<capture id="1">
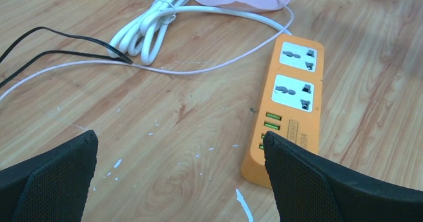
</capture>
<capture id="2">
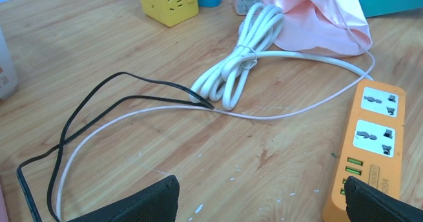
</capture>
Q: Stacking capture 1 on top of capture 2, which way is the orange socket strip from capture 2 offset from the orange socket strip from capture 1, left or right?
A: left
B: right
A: B: right
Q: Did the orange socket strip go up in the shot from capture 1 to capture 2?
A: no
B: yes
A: A: no
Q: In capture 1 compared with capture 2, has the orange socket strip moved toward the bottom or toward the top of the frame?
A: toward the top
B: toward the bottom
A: A: toward the top
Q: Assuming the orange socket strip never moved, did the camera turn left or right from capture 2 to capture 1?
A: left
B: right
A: B: right
